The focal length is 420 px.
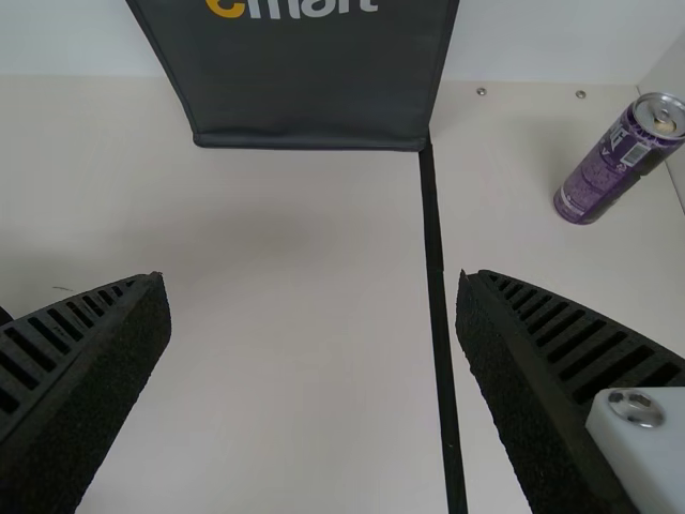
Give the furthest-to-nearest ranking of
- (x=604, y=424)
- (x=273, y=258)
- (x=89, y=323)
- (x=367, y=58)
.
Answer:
(x=273, y=258)
(x=367, y=58)
(x=89, y=323)
(x=604, y=424)

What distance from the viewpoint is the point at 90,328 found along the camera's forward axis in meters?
0.086

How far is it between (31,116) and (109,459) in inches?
17.71

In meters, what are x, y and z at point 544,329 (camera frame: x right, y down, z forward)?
(0.041, 0.015, 0.085)

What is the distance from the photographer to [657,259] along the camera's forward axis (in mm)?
482

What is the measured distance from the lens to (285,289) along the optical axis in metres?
0.456

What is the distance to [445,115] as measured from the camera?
1.842 feet

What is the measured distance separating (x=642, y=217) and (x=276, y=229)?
1.446 feet

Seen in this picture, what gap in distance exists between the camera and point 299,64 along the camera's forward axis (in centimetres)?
42.0

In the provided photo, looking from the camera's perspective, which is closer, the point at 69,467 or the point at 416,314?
the point at 69,467

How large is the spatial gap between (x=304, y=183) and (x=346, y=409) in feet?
0.866

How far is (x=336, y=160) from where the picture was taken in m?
0.527

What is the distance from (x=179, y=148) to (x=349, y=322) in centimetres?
31.0

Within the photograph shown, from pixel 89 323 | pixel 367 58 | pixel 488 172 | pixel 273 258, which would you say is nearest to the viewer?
pixel 89 323

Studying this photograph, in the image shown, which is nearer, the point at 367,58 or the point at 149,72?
the point at 367,58

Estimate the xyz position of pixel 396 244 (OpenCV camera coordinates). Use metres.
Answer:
(0.061, -0.013, 0.481)

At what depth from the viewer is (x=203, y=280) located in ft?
1.503

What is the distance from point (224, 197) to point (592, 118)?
50.0cm

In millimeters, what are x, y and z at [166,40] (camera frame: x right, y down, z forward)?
(-167, -204, 393)

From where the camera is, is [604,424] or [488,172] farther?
[488,172]

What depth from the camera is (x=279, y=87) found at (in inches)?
17.59

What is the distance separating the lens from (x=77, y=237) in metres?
0.476

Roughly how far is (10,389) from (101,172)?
520mm
